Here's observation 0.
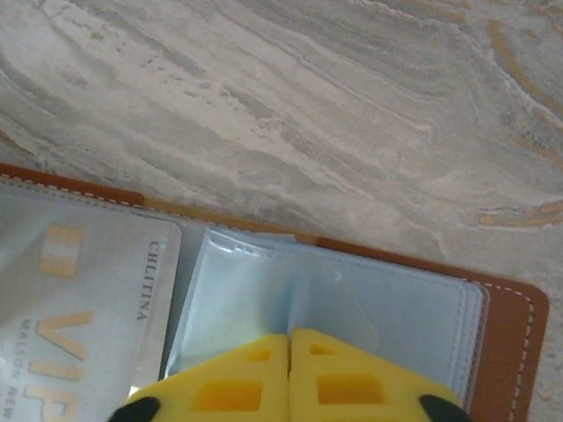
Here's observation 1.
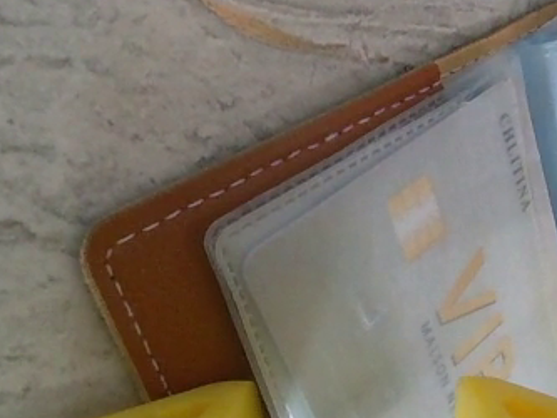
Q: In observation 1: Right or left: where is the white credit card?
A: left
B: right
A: B
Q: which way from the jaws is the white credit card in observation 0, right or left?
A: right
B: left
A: B
